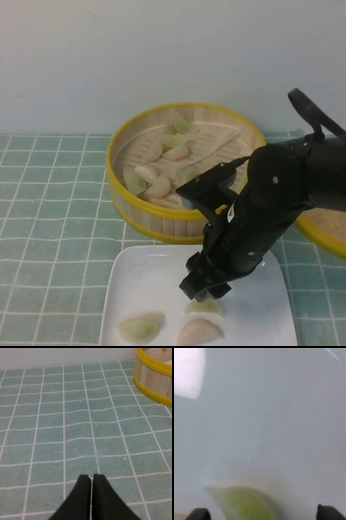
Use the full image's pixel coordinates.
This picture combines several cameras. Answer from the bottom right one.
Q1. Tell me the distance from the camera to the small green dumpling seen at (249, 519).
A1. 149 mm.

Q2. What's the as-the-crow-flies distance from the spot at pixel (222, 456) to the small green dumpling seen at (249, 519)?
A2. 30 mm.

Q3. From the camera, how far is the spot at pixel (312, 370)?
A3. 140 mm.

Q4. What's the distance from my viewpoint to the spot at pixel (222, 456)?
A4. 147 mm.

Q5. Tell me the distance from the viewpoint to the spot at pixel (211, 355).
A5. 143 mm.

